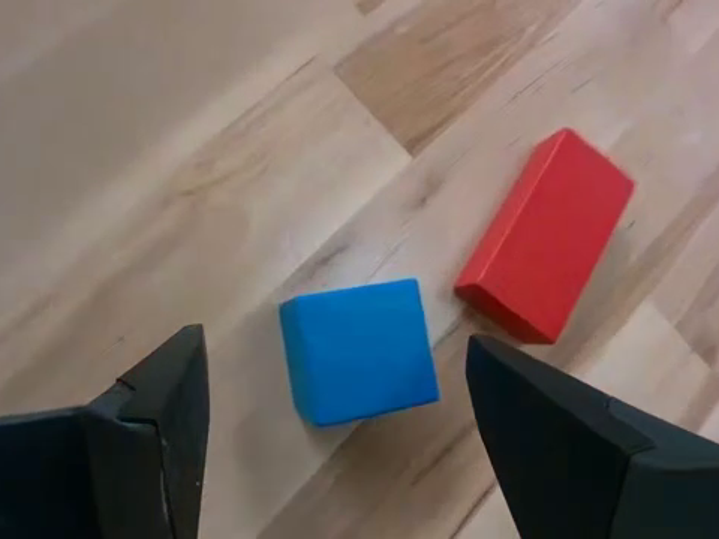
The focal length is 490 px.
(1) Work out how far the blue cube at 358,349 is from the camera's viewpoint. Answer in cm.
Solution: 10.9 cm.
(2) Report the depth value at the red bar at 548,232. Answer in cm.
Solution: 14.3 cm.
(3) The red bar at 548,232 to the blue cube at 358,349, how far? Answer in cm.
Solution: 7.0 cm.
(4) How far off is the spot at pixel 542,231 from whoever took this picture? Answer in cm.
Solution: 14.2 cm.
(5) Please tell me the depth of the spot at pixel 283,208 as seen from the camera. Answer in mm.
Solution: 138 mm.
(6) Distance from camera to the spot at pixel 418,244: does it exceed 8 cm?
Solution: Yes.
